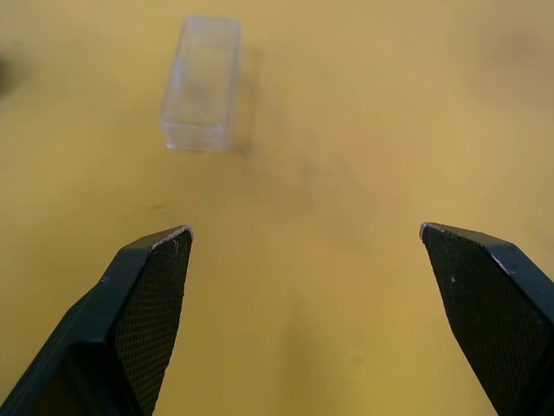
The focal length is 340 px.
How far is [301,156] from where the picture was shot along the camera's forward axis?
206mm

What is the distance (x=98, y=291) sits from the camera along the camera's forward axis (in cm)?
6.3

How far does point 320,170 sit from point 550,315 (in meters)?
0.152

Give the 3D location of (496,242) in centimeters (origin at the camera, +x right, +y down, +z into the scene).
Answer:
(5.0, 0.9, 7.6)

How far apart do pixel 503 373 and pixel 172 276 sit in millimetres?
76

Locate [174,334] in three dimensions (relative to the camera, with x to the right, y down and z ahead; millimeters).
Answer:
(-26, 33, 85)

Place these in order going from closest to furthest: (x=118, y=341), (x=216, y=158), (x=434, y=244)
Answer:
(x=118, y=341), (x=434, y=244), (x=216, y=158)

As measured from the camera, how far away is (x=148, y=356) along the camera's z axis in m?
0.068

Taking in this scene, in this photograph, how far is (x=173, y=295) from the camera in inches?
3.35

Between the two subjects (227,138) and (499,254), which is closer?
(499,254)

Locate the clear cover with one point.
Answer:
(200,82)

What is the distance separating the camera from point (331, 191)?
19.5 cm

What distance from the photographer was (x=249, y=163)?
0.198 m

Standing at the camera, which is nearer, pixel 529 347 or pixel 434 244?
pixel 529 347

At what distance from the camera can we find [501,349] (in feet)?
0.221

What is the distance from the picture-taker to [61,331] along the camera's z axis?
2.28 inches

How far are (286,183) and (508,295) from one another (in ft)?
0.457

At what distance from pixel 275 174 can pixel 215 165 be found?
3.5 centimetres
